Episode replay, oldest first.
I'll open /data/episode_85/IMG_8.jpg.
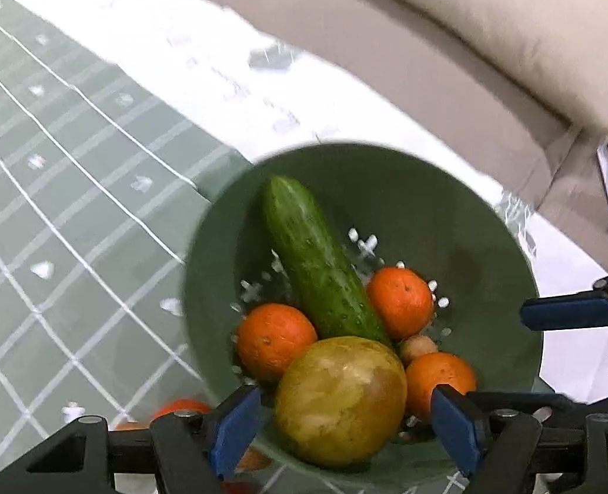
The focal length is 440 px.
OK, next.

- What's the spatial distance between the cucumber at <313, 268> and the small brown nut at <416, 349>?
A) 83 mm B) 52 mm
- A)
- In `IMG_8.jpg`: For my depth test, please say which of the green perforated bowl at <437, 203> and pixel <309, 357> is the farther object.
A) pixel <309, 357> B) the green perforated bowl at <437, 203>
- B)
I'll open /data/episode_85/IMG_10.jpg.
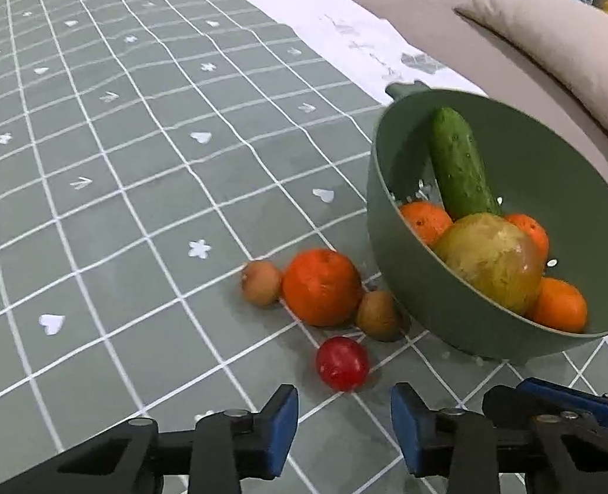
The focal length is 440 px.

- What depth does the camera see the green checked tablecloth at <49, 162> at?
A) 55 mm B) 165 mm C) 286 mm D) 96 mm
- C)
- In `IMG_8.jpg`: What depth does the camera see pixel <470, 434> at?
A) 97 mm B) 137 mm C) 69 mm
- A)
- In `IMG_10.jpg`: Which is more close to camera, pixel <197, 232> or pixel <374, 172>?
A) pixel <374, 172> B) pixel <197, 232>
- A)
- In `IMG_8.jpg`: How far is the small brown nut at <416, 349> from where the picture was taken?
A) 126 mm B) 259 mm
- B)
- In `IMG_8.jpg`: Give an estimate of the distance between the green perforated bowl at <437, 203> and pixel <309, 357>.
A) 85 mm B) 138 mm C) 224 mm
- B)
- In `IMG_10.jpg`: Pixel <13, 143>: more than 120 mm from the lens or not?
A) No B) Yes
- B)
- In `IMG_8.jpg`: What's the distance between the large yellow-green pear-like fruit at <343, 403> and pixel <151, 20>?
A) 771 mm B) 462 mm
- B)
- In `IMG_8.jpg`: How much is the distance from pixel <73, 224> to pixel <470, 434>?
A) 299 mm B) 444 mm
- A)
